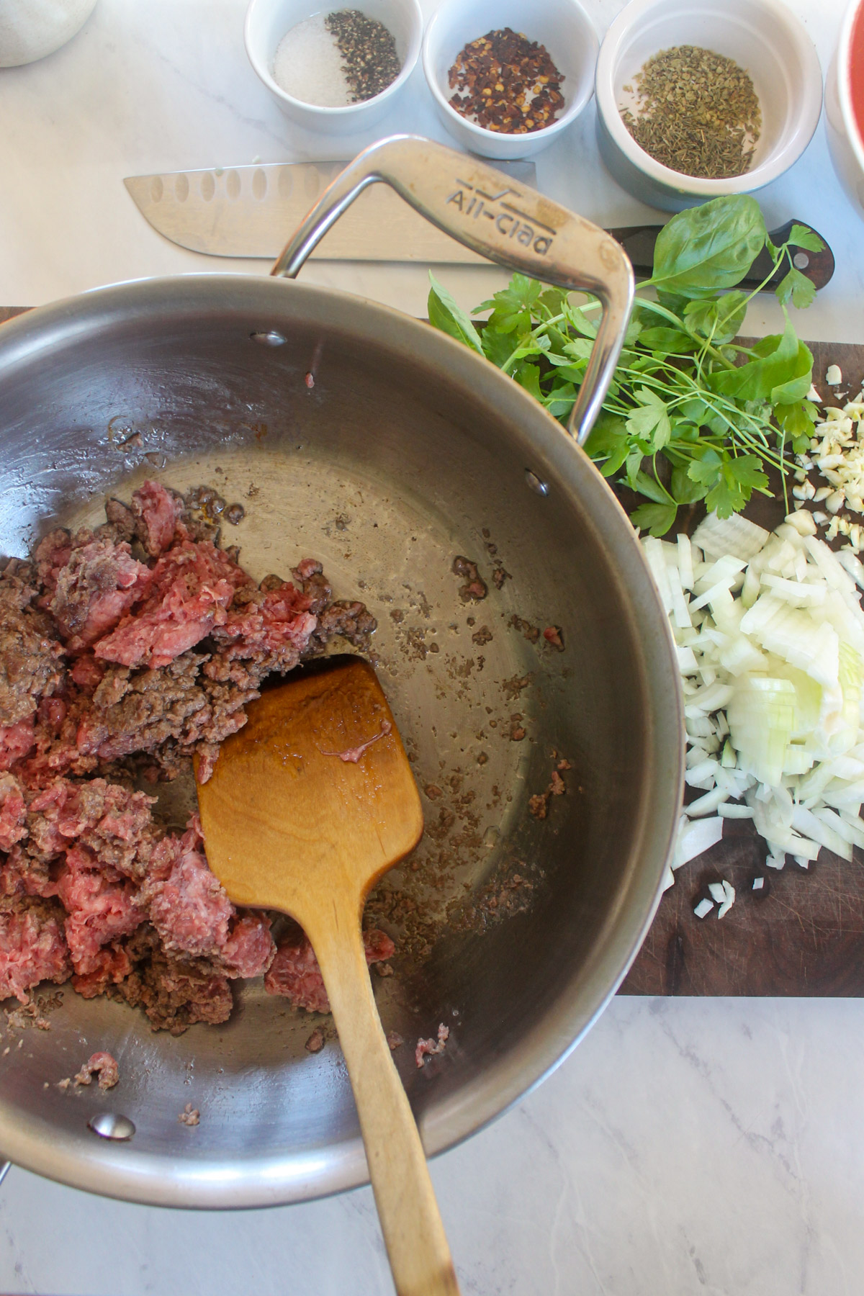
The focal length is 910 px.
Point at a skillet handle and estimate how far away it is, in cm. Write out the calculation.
Pixel: (491, 236)
Opposite edges: (354, 161), (628, 314)
Size in the image = √((628 - 354)² + (314 - 161)²) = 314 px
Actual size ≈ 11.2 cm
Distance = focal length · actual size / size in the image = 910 · 11.2 / 314 = 32.5 cm
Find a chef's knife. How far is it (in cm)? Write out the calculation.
Pixel: (361, 230)
Opposite edges: (134, 199), (833, 261)
Size in the image = √((833 - 134)² + (261 - 199)²) = 702 px
Actual size ≈ 33.1 cm
Distance = focal length · actual size / size in the image = 910 · 33.1 / 702 = 42.9 cm
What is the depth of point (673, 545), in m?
0.42
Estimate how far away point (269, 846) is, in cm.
36.5
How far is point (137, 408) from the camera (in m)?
0.39
